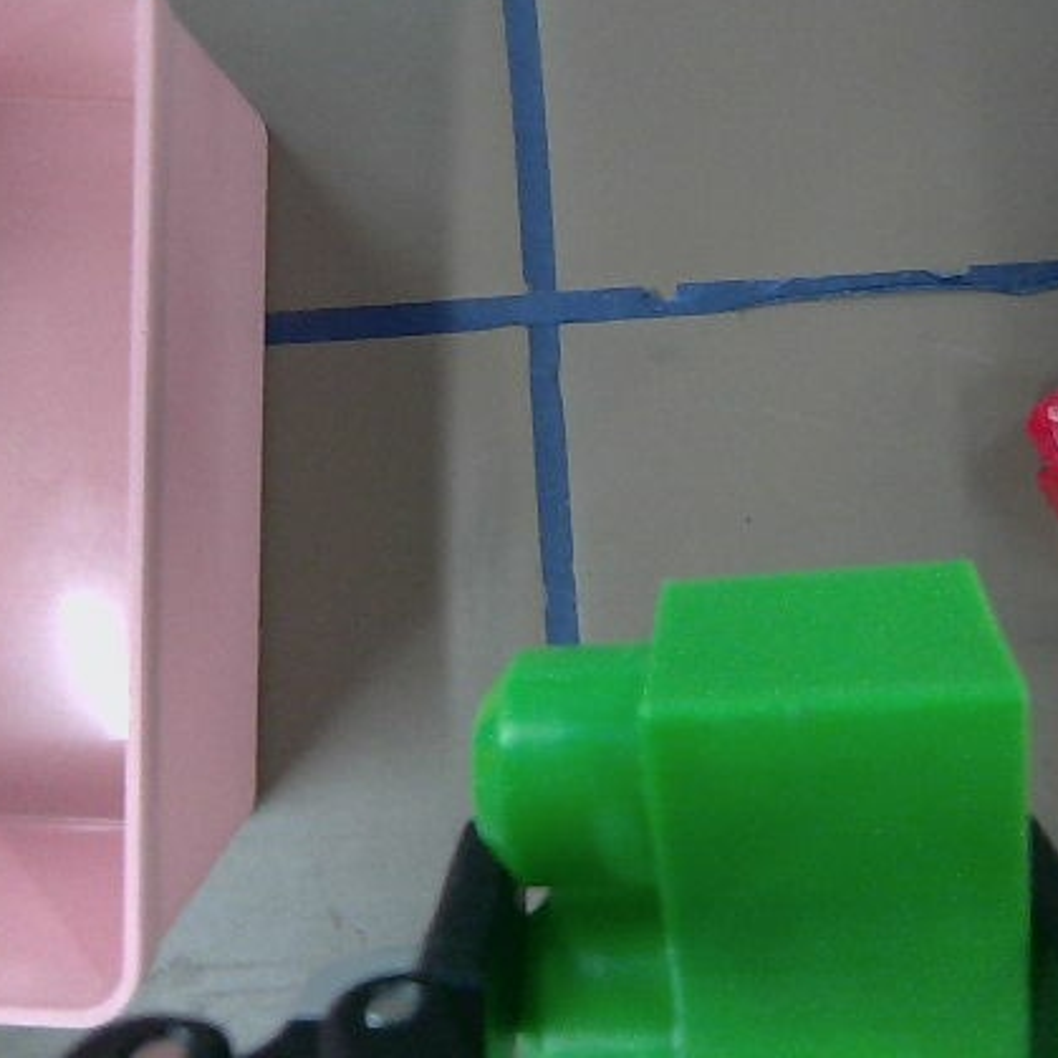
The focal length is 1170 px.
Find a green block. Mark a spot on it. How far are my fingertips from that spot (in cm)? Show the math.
Where the fingertips would meet: at (746, 878), depth ~ 16.0 cm
Green block: at (763, 804), depth ~ 12.3 cm
Forward = object depth - fingertip depth = 12.3 - 16.0 = -3.7 cm
Right of the fingertips ~ -0.1 cm
Down from the fingertips ~ -2.1 cm
Straight-line distance = sqrt(forward**2 + right**2 + down**2) = sqrt((-3.7)**2 + (-0.1)**2 + (-2.1)**2) = 4.3 cm
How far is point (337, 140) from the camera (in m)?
0.36
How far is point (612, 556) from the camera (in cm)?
36.1
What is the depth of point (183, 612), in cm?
28.9
